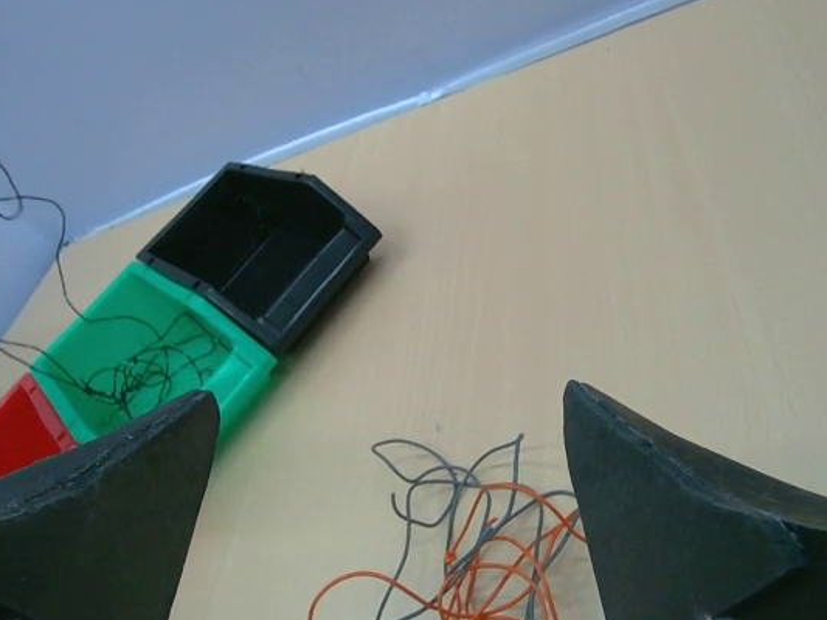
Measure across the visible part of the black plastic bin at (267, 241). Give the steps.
Physical size ≈ 11.7 cm
Edge pixels: (213, 302), (321, 182)
Size in the image = √((321 − 213)² + (302 − 182)²) = 161 px
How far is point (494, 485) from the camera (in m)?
0.314
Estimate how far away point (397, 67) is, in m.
0.620
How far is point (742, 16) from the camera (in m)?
0.451
